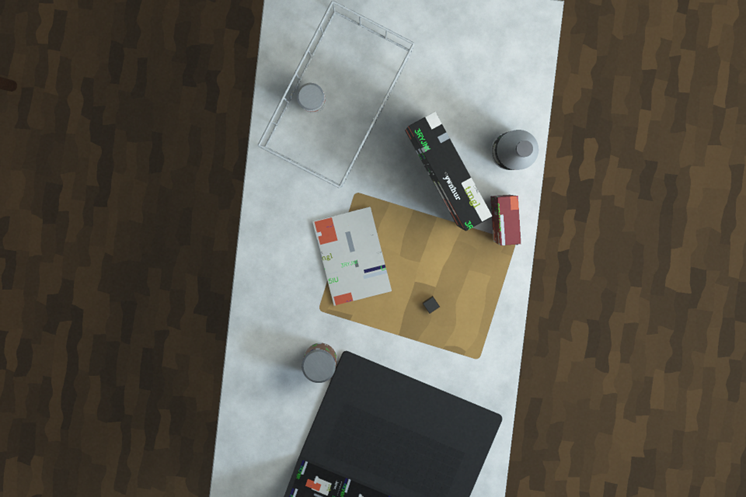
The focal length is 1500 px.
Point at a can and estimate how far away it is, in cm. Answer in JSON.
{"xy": [311, 98], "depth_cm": 286.7}
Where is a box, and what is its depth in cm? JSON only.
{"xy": [506, 220], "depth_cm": 284.5}
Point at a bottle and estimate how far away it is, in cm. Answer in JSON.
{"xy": [514, 150], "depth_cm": 274.4}
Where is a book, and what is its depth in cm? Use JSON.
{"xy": [352, 255], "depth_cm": 300.4}
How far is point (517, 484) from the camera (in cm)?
373.0
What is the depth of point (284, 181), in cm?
300.9
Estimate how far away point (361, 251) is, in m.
3.004
